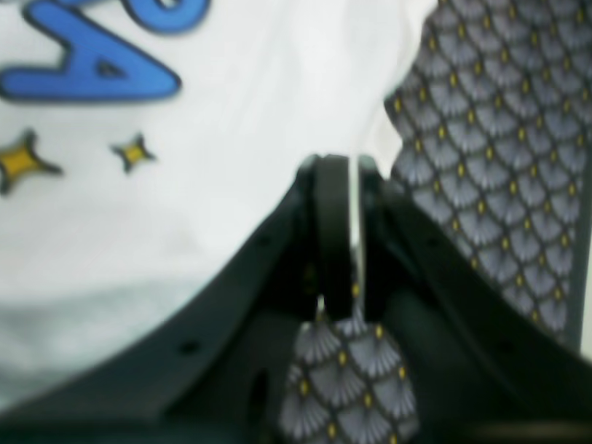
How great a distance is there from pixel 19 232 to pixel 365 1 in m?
0.228

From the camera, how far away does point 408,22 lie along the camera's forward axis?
0.837 ft

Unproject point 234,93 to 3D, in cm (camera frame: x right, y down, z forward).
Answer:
(-3.3, -7.1, 22.6)

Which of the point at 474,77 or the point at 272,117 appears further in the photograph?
the point at 474,77

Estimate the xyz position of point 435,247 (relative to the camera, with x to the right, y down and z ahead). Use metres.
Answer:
(0.028, 0.005, 0.078)

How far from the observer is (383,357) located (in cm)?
23.5

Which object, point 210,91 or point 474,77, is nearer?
point 210,91

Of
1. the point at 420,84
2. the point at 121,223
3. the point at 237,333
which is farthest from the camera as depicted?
the point at 420,84

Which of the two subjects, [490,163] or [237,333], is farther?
[490,163]

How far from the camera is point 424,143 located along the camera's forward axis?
0.249 m

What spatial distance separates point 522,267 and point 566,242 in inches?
1.79

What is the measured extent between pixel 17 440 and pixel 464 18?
31.4 cm

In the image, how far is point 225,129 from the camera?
0.223 m

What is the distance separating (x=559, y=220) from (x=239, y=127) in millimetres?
231

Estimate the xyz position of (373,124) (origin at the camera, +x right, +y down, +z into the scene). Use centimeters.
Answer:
(4.8, -6.0, 24.1)

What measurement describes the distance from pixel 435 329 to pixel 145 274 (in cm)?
16.2

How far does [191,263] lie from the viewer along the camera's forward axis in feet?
0.692

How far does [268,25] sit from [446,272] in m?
0.210

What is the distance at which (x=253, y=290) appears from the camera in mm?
72

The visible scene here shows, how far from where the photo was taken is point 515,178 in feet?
0.853

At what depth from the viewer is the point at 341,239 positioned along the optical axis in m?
0.094

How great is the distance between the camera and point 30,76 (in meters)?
0.208

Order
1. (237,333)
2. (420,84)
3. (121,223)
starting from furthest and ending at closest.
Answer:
(420,84)
(121,223)
(237,333)
